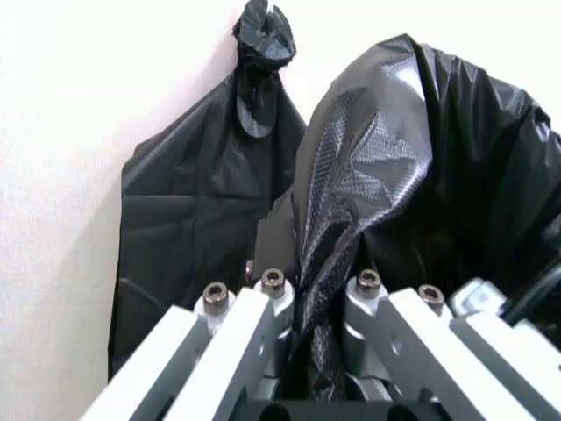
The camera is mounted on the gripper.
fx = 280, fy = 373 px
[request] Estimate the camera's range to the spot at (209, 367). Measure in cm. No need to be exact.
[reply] Looks like 6cm.
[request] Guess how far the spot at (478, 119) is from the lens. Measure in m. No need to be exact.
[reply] Maybe 0.16m.
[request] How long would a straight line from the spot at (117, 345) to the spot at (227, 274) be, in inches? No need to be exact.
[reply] It's about 5in.
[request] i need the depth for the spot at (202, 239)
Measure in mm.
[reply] Depth: 340mm.
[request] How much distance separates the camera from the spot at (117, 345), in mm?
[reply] The camera is 273mm from the spot at (117, 345).
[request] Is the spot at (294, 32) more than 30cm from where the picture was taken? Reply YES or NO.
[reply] YES
